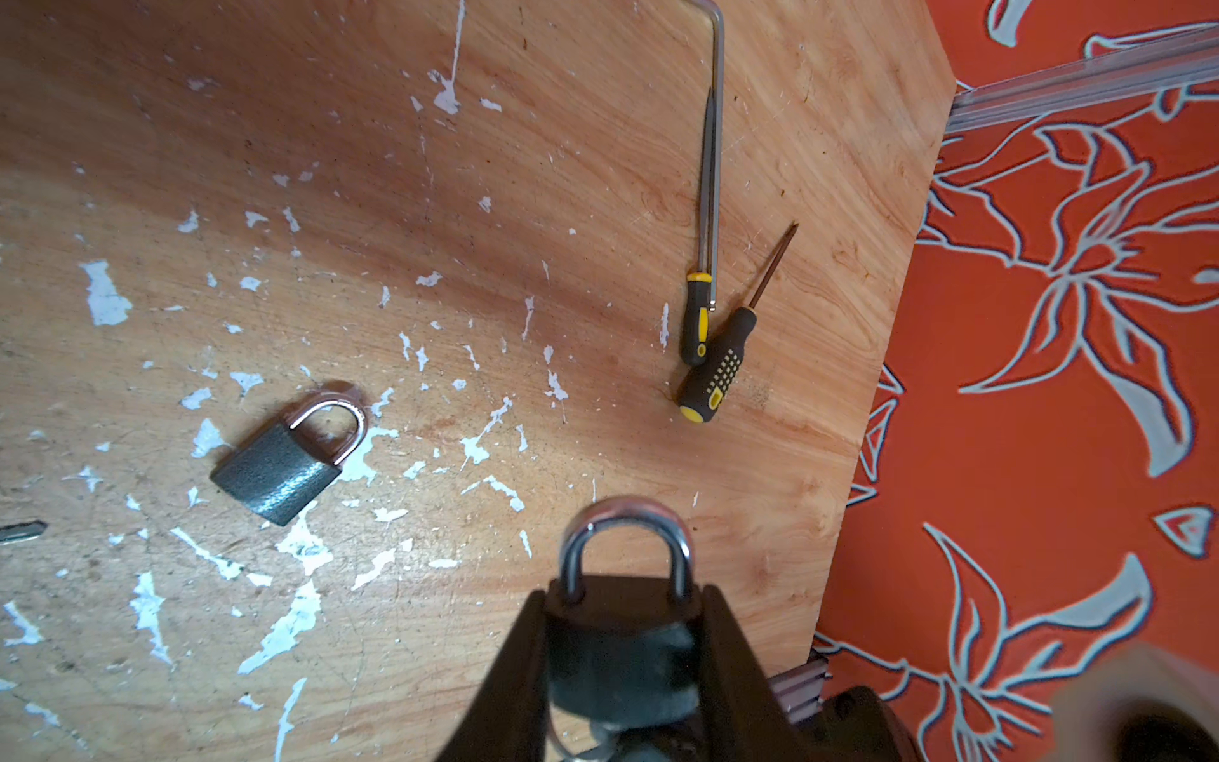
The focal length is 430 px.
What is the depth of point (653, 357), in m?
0.297
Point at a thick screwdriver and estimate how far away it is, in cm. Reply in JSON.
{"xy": [708, 379], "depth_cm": 30.0}
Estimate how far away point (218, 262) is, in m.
0.158
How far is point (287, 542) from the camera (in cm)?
18.5
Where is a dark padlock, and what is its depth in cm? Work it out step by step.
Position in the image: (619, 623)
Endpoints: (546, 612), (701, 612)
Apparent size = 701 - 546 = 155 px
Real size: about 3.0 cm
Depth = focal length * real size / apparent size = 430 * 3.0 / 155 = 8.3 cm
